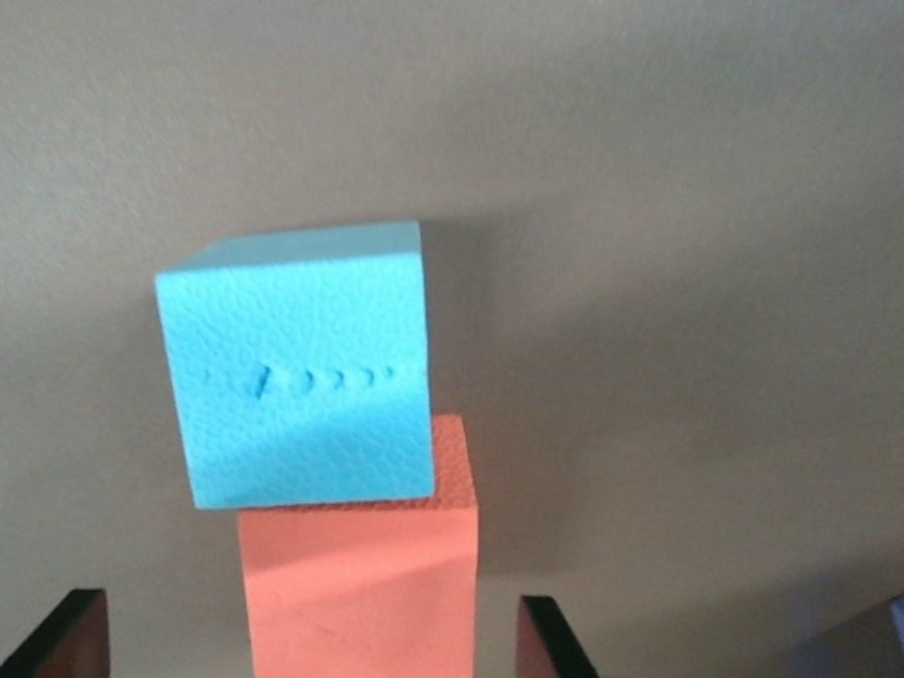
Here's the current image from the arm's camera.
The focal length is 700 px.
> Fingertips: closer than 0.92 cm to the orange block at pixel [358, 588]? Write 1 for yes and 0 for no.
0
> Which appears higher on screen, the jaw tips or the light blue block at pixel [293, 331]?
the light blue block at pixel [293, 331]
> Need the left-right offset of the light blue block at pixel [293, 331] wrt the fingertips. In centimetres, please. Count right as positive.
-0.4
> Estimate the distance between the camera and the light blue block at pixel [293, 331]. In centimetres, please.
15.7
